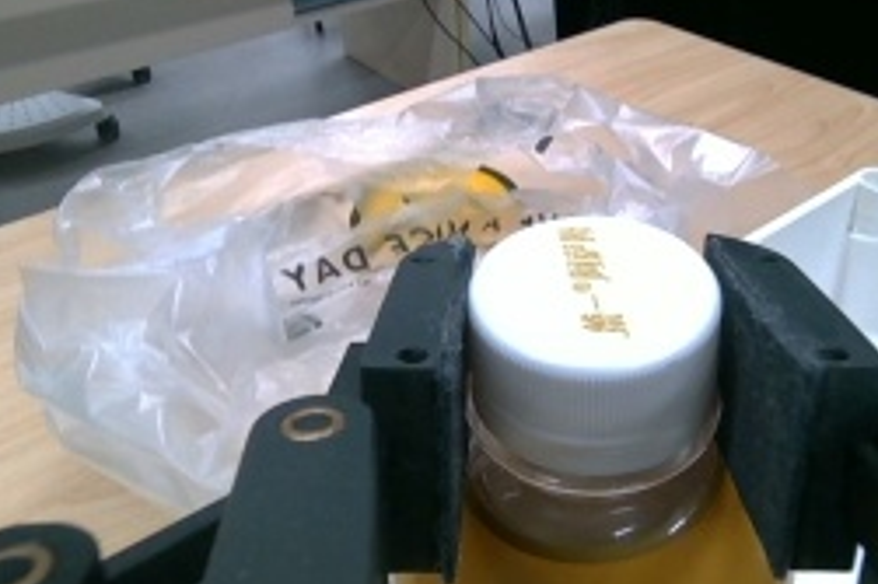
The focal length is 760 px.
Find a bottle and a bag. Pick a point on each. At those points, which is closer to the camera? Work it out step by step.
Bottle: pixel (613, 578), depth ~ 7.8 cm
Bag: pixel (204, 295), depth ~ 27.5 cm
Depths: 7.8 < 27.5
Answer: bottle
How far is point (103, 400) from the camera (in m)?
0.226
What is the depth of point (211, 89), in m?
2.018
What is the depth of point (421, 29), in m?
1.841
